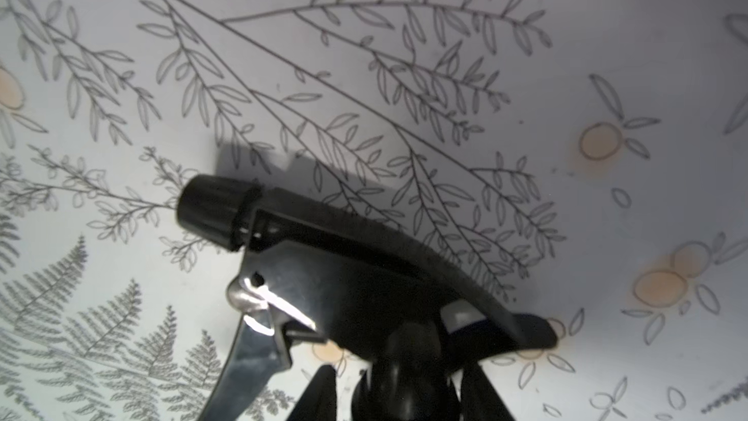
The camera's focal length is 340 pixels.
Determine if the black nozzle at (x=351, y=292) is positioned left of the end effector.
Yes
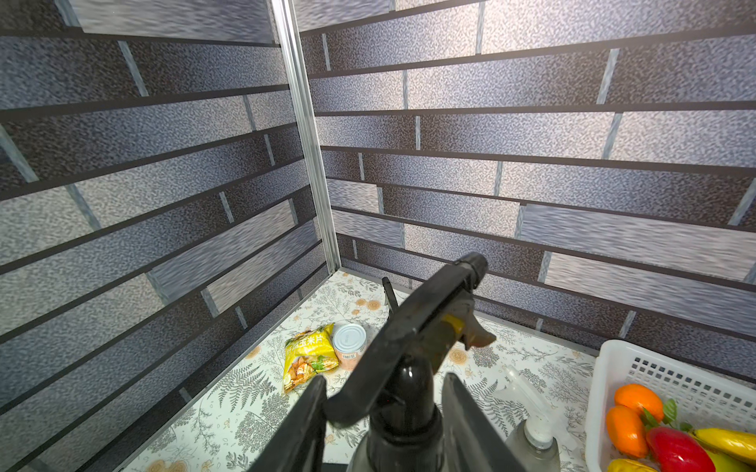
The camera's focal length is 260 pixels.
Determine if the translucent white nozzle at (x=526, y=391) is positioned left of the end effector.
No
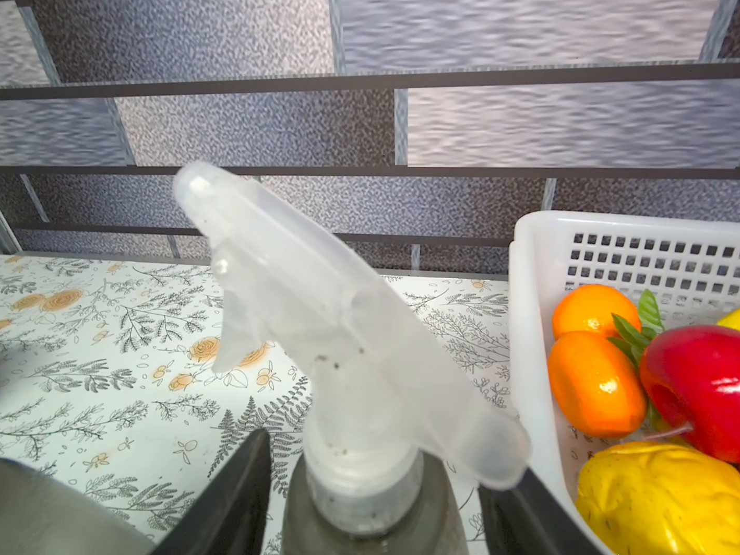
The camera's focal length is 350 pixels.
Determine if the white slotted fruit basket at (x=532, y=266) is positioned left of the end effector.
No
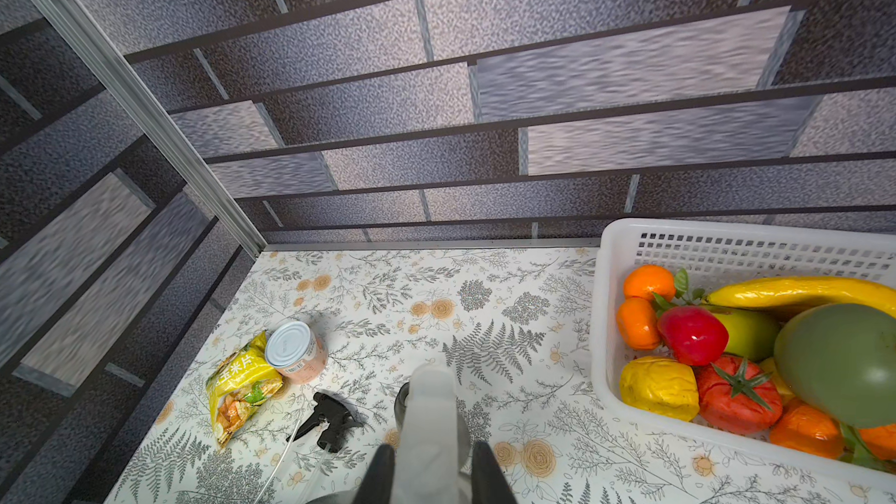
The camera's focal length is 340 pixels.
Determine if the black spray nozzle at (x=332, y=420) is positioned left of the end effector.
Yes
